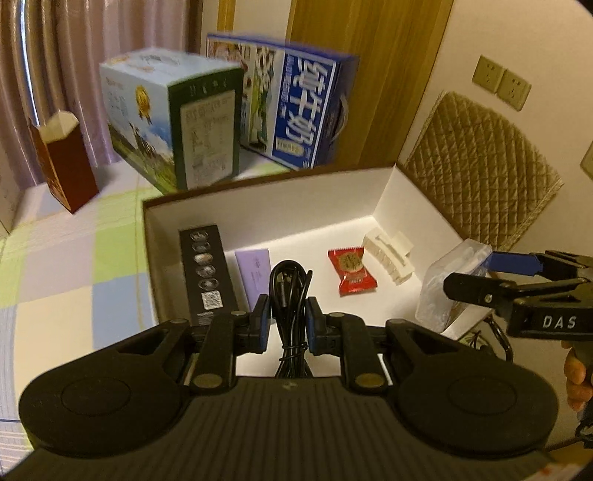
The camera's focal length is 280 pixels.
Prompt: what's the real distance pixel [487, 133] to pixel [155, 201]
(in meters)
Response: 0.747 m

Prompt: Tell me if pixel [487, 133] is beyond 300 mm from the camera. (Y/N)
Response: Y

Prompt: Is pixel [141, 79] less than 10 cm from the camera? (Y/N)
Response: N

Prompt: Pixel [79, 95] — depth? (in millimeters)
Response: 835 mm

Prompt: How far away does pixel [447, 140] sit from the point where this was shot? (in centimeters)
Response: 65.3 cm

